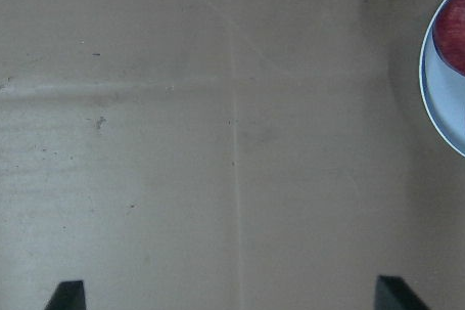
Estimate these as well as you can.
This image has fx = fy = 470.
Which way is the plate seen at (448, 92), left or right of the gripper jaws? right
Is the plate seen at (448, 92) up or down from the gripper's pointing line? up
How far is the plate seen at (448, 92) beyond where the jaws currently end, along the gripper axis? roughly 25.1 centimetres
